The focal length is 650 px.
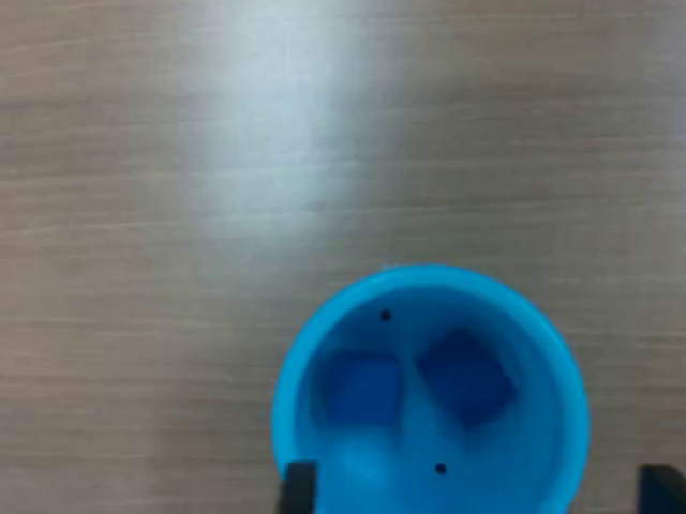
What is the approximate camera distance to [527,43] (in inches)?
11.35

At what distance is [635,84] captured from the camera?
285 millimetres

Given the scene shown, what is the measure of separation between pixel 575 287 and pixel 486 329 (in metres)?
0.054

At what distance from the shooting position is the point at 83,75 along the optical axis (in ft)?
0.967

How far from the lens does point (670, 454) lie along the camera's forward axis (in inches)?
10.89

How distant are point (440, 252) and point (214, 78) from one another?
12.6 cm

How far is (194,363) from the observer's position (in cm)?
28.6

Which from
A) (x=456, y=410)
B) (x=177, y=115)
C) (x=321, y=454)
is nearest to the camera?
(x=321, y=454)

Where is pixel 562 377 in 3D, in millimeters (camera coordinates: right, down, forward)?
(68, 37, 204)

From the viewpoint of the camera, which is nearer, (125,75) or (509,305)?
(509,305)

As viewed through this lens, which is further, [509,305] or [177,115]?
[177,115]

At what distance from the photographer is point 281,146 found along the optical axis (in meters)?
0.290

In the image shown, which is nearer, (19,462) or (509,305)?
(509,305)

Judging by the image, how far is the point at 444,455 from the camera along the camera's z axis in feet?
0.887

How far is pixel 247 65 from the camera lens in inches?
11.51

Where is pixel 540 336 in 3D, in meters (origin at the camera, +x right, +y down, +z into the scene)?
(0.062, 0.024, 0.204)

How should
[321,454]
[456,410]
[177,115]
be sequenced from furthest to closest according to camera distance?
[177,115] > [456,410] > [321,454]

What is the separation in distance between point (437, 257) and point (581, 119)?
8.6cm

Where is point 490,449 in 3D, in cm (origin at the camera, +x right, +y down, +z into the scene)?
(5.9, 7.6, 26.3)

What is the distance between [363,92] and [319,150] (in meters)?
0.032

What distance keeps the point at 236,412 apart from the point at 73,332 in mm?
80

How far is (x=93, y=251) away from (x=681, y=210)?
0.254 metres

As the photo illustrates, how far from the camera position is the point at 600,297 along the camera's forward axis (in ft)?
0.922
